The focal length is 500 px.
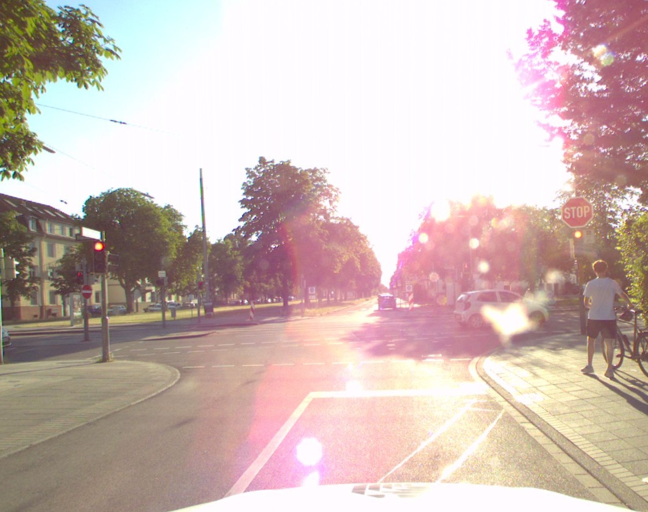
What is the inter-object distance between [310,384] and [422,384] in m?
1.95

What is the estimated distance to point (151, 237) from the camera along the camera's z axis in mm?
65751

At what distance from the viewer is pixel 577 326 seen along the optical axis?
16604mm

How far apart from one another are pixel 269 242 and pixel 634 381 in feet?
118

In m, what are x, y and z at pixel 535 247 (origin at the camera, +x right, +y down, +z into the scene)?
(15.68, -0.59, 35.30)

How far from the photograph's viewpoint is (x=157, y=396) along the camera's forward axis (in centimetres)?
808

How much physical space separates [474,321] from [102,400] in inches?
541

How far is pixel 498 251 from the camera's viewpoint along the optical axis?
38.1 meters

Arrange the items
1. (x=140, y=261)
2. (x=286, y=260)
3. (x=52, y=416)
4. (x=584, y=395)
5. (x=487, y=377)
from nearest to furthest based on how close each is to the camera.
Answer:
1. (x=584, y=395)
2. (x=52, y=416)
3. (x=487, y=377)
4. (x=286, y=260)
5. (x=140, y=261)

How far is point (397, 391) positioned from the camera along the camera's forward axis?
306 inches

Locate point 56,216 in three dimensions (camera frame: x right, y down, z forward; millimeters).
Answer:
(-39457, -5481, 81673)

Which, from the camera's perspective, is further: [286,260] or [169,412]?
[286,260]

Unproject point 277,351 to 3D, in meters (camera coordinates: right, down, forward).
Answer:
(-1.24, 2.73, 14.57)

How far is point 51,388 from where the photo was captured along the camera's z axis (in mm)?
8972

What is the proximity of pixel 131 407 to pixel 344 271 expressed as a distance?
6694 centimetres

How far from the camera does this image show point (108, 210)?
63.7 metres

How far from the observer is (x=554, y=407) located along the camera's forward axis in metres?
5.95

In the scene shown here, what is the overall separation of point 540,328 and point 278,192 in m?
29.4

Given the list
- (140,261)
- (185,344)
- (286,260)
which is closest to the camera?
(185,344)

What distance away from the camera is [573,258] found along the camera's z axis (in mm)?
36315

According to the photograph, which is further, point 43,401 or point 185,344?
point 185,344

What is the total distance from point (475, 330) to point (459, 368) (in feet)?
25.8
